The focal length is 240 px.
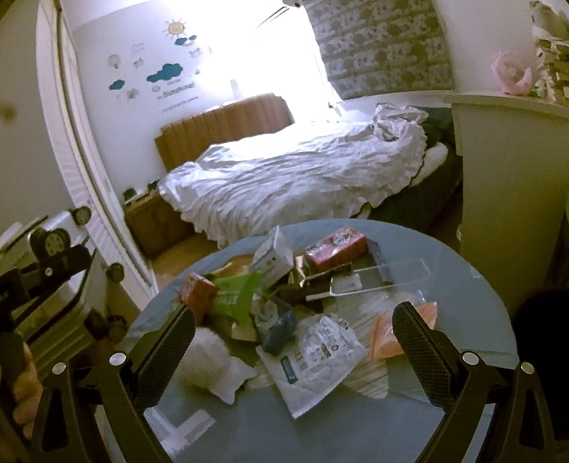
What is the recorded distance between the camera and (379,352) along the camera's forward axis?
8.21 inches

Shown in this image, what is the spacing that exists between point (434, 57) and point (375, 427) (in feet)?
6.691

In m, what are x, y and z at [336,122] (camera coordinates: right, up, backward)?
(0.534, 1.145, -2.344)

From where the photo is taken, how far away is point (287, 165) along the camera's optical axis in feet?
5.011

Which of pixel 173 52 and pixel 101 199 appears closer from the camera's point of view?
pixel 101 199

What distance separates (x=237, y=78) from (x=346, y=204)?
8.360 ft

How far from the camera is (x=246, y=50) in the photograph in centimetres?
237.1

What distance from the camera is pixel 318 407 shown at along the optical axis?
0.623 ft

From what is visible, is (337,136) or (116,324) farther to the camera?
(337,136)

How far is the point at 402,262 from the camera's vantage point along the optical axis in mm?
324

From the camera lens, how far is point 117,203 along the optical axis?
1.878 meters

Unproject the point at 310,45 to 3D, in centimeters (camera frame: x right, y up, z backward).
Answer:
(24.7, 190.7, -195.7)

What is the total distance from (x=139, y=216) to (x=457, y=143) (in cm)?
223.8

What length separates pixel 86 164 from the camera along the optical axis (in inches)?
44.84

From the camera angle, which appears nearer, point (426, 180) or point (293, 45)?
point (426, 180)

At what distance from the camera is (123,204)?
2.042 meters

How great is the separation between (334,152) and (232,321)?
4.756 feet
